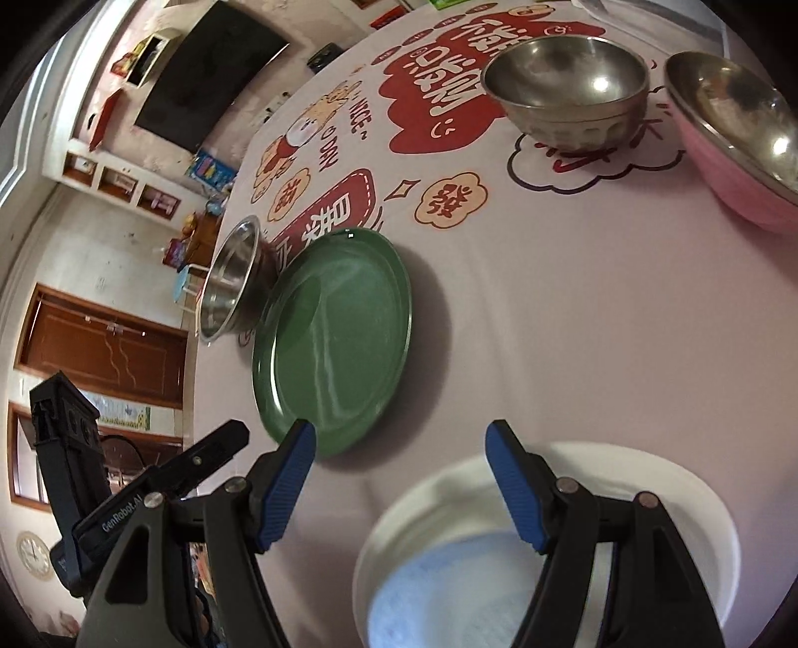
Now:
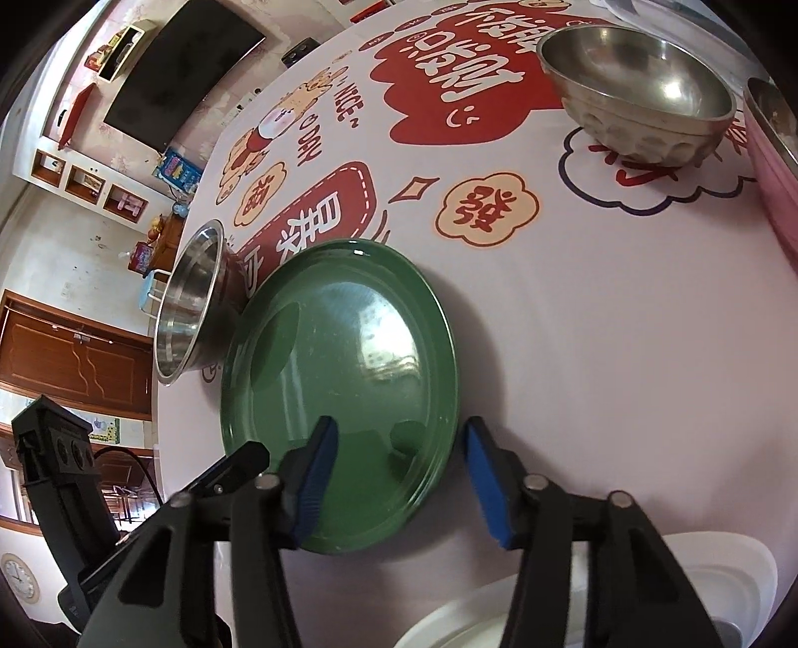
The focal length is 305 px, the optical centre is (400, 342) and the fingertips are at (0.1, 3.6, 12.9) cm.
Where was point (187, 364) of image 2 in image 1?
[226, 329]
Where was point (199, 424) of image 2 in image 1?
[233, 383]
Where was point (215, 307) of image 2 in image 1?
[251, 284]
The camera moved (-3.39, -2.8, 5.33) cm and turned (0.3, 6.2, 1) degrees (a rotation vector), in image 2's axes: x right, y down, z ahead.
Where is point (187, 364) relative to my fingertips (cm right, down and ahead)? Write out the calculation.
In image 1: (226, 329)
Lens distortion: too large to triangulate
Depth ~ 18.9 cm
Right of the camera ~ -16.0 cm
Down from the camera ~ 1.6 cm
Offset = (right, down, depth) - fingertips = (-16.0, 1.6, 18.9) - (0.1, 3.6, 12.9) = (-16.1, -2.0, 6.0) cm
Between the fingers? no
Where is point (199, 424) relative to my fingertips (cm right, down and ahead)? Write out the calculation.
In image 1: (233, 383)
Lens distortion: too large to triangulate
Depth ~ 24.8 cm
Right of the camera ~ -20.1 cm
Down from the camera ~ 8.1 cm
Offset = (right, down, depth) - fingertips = (-20.1, 8.1, 24.8) - (0.1, 3.6, 12.9) = (-20.2, 4.5, 11.9) cm
Between the fingers? no
